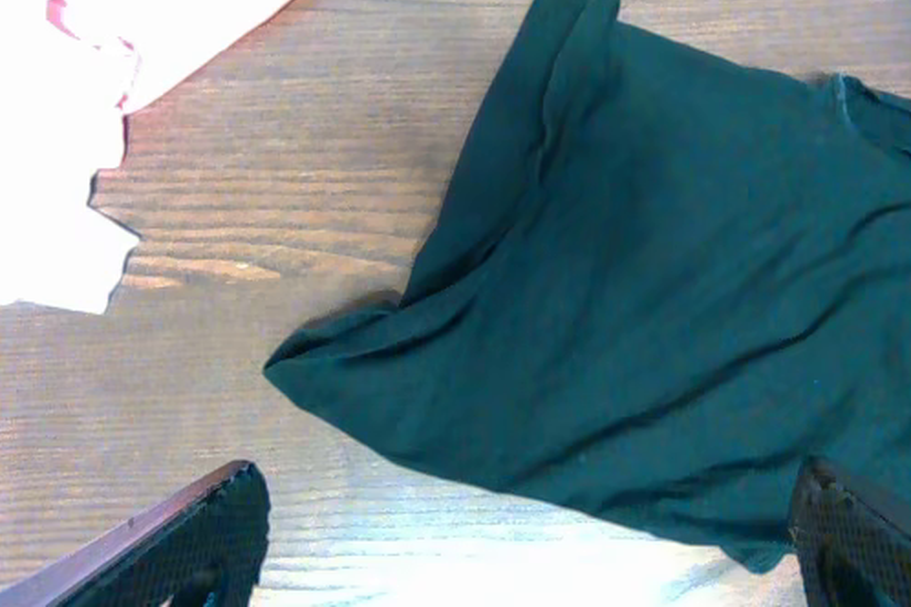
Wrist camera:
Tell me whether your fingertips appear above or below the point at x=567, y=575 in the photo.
Above
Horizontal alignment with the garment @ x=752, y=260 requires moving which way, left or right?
Right
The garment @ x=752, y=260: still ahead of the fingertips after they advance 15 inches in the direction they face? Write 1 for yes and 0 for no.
0
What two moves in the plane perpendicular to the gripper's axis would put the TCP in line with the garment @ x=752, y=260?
Right: 5.9 inches, down: 3.3 inches
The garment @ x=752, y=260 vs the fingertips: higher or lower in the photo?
Higher
